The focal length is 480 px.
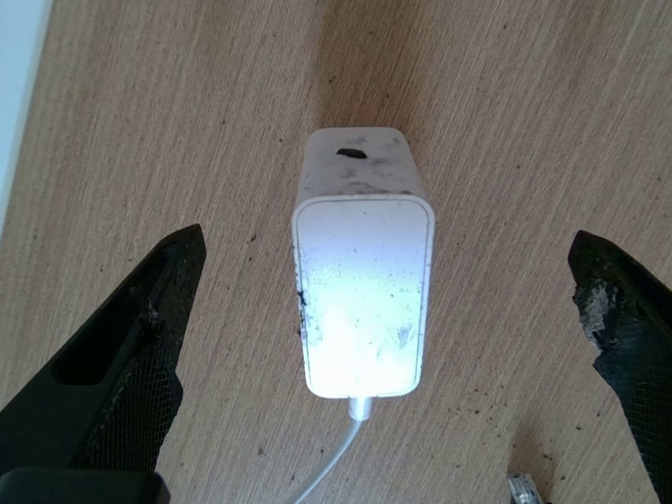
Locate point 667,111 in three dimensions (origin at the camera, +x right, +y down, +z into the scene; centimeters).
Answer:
(11.4, -4.8, 16.4)

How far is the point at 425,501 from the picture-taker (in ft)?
0.640

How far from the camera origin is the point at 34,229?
0.168 meters

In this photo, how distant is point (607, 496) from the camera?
0.194 m

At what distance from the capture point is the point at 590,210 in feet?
0.544

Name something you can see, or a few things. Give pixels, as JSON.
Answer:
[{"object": "adapter", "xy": [363, 287]}]

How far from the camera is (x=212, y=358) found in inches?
7.09

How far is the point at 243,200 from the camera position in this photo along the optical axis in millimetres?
166

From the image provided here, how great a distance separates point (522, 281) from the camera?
0.563 feet

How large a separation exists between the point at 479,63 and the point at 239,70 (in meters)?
0.078

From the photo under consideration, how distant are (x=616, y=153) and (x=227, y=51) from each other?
0.445 feet

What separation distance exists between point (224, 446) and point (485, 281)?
0.391 feet

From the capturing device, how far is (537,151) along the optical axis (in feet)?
0.536

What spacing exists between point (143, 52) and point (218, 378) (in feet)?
0.378

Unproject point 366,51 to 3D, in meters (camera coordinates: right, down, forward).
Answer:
(0.010, -0.063, 0.154)
